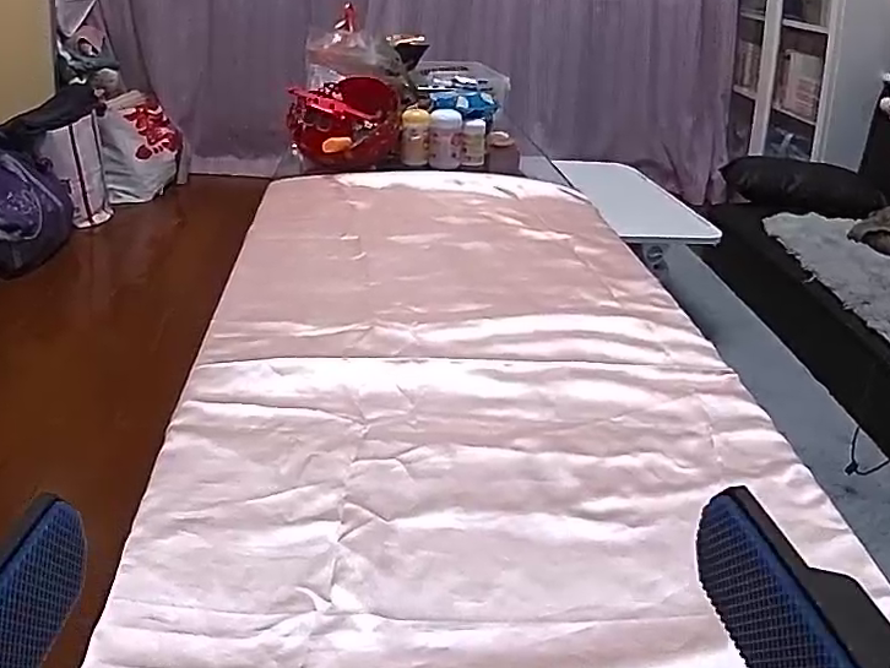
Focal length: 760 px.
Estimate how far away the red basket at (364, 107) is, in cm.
139.0
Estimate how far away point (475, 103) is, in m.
1.429
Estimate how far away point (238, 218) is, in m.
2.367
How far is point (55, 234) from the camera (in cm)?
201.7
